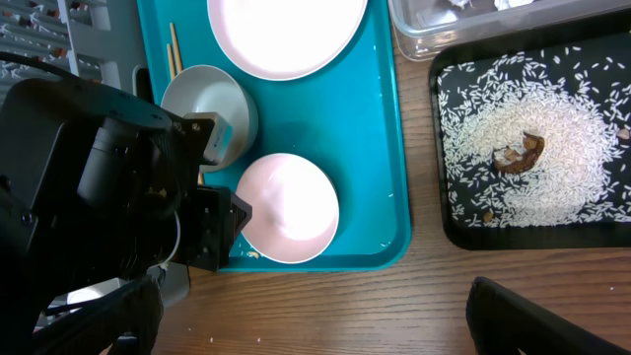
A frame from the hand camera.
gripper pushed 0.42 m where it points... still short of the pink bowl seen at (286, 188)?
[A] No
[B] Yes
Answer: [A]
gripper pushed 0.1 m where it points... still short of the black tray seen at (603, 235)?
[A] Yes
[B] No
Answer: [A]
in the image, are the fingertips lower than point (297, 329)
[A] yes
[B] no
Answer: [B]
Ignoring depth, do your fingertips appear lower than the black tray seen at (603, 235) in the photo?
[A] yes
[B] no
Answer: [A]
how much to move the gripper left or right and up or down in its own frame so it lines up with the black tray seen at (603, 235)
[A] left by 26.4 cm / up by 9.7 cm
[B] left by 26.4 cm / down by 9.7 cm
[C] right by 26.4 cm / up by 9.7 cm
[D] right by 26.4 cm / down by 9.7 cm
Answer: [D]
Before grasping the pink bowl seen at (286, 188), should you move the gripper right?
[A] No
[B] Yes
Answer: [A]
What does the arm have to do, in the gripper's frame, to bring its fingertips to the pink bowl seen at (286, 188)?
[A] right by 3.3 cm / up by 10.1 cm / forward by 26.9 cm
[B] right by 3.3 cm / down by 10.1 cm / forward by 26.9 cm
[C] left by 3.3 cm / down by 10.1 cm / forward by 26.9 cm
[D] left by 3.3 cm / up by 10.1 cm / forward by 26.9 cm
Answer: [C]
